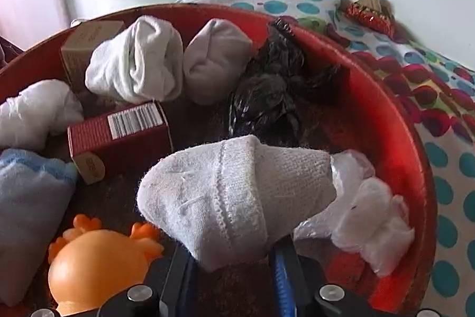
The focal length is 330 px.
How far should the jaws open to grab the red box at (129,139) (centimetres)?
4.0cm

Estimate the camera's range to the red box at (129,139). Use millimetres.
189mm

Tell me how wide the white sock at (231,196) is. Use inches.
1.7in

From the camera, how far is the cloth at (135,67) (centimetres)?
19.6cm

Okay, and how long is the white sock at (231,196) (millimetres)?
68mm

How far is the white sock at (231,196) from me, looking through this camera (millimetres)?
103mm

